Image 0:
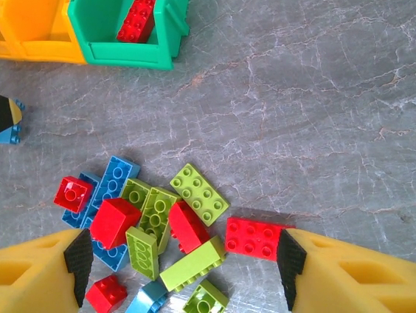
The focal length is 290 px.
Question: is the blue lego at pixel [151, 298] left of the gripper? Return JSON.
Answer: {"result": true}

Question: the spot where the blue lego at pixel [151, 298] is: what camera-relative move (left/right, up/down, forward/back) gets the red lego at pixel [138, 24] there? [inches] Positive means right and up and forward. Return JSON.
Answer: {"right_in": 0.9, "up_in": -11.7, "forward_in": -2.6}

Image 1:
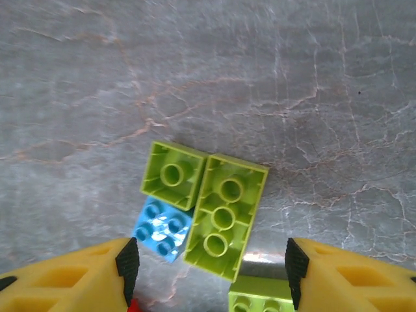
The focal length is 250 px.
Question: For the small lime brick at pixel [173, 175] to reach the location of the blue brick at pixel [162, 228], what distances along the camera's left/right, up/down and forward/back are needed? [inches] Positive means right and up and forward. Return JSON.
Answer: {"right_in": -0.3, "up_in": -1.2, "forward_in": 0.1}

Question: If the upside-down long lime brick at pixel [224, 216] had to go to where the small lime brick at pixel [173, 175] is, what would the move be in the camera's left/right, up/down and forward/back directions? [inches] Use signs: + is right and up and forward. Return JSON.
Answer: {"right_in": -1.2, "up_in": 0.9, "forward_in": 0.3}

